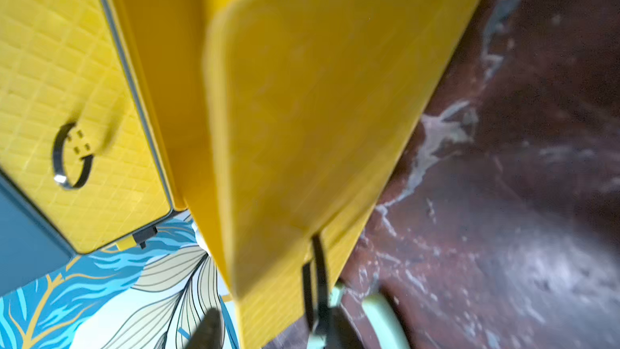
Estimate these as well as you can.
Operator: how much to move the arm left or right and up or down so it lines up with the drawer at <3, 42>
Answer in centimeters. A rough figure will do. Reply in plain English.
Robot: Pointing the fingers straight at the drawer at <3, 42> calls for a shift of 11 centimeters left and 8 centimeters up.
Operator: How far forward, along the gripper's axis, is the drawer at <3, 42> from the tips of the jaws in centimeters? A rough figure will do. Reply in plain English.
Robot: The remaining forward travel before the fingers are even with the drawer at <3, 42> is 5 centimeters.
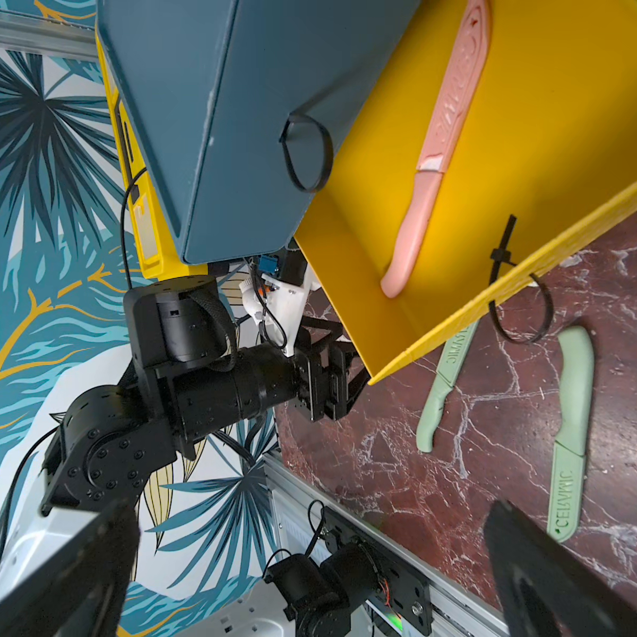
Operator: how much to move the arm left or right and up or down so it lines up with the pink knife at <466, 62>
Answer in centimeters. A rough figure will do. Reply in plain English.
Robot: Pointing the fingers straight at the pink knife at <466, 62> calls for a shift of 8 centimeters right and 11 centimeters up.
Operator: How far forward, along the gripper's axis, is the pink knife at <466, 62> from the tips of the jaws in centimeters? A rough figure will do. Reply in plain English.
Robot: The remaining forward travel before the fingers are even with the pink knife at <466, 62> is 17 centimeters.
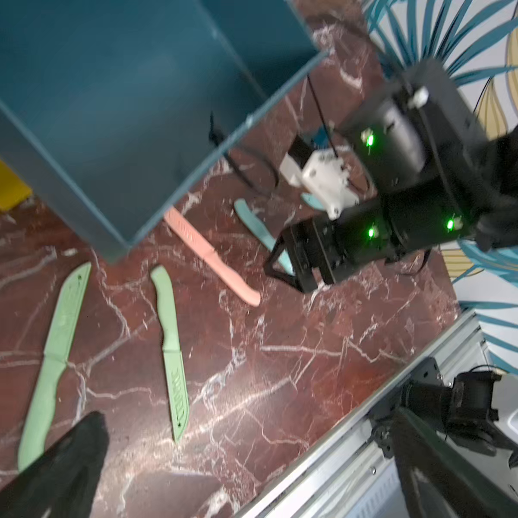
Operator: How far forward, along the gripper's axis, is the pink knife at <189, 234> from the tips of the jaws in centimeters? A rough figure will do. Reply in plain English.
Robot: The remaining forward travel before the fingers are even with the pink knife at <189, 234> is 26 centimeters.
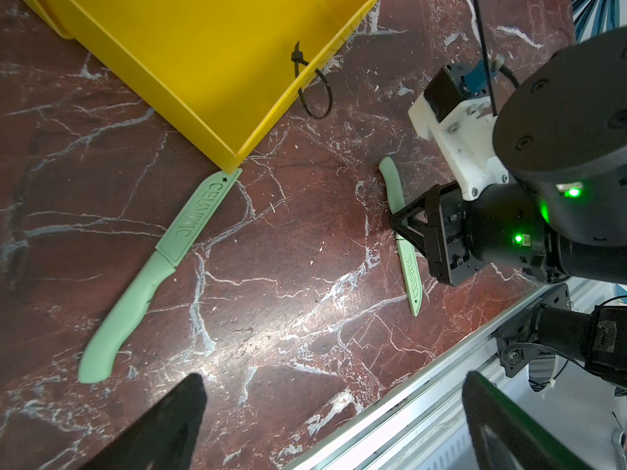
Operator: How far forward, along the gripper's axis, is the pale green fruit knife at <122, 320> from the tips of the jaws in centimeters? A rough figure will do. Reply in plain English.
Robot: The remaining forward travel before the fingers are even with the pale green fruit knife at <122, 320> is 7 centimeters.
